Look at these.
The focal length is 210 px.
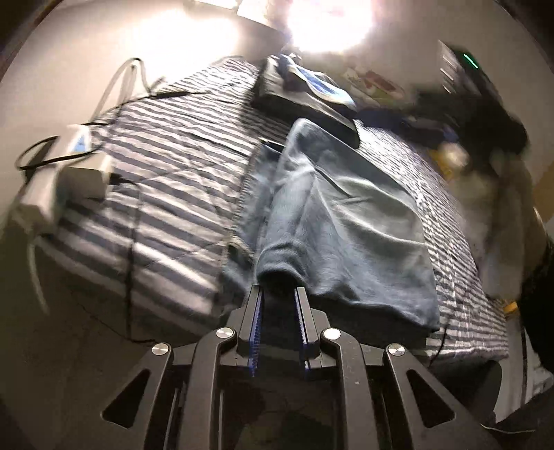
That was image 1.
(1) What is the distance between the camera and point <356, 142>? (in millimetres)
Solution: 418
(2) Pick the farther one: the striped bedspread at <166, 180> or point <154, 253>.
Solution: striped bedspread at <166, 180>
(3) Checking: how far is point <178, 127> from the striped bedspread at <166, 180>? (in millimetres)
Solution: 121
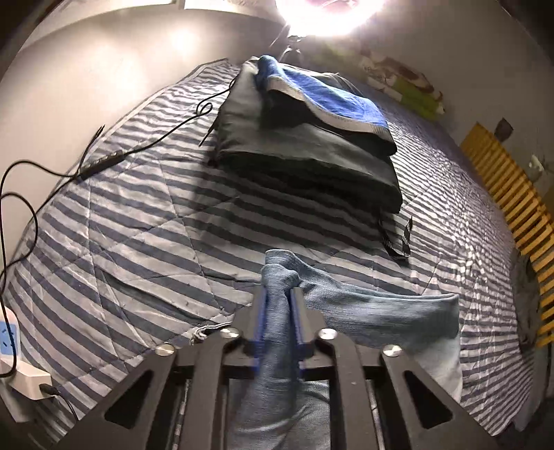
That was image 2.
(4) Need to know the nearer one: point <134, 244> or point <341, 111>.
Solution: point <134, 244>
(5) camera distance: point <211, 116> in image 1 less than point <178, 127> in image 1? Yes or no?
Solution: no
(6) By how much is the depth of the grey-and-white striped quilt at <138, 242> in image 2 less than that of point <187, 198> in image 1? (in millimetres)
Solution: 28
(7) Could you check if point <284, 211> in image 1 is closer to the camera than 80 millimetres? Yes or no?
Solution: no
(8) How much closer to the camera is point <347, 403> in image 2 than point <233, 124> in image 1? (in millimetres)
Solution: 278
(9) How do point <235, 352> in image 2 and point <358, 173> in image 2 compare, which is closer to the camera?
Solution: point <235, 352> in image 2
